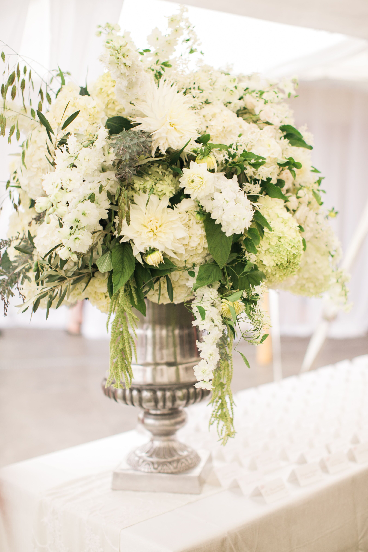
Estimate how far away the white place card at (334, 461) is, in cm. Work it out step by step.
Endpoints: (321, 468), (347, 458)
Physical span ≈ 6.4 cm
Span in pixels = √((347 - 321)² + (468 - 458)²) = 28 px
Focal length ≈ 480 px
Depth = focal length × physical span / span in pixels = 480 × 6.4 / 28 = 109.7 cm
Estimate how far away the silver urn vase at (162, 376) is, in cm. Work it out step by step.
Endpoints: (164, 304), (147, 472)
Physical span ≈ 37.0 cm
Span in pixels = √((164 - 147)² + (472 - 304)²) = 169 px
Depth = focal length × physical span / span in pixels = 480 × 37.0 / 169 = 105.1 cm
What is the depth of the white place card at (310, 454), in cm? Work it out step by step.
Endpoints: (298, 458), (327, 453)
Physical span ≈ 7.4 cm
Span in pixels = √((327 - 298)² + (458 - 453)²) = 29 px
Depth = focal length × physical span / span in pixels = 480 × 7.4 / 29 = 122.5 cm
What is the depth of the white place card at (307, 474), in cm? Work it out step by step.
Endpoints: (288, 481), (320, 470)
Physical span ≈ 7.7 cm
Span in pixels = √((320 - 288)² + (481 - 470)²) = 34 px
Depth = focal length × physical span / span in pixels = 480 × 7.7 / 34 = 108.7 cm
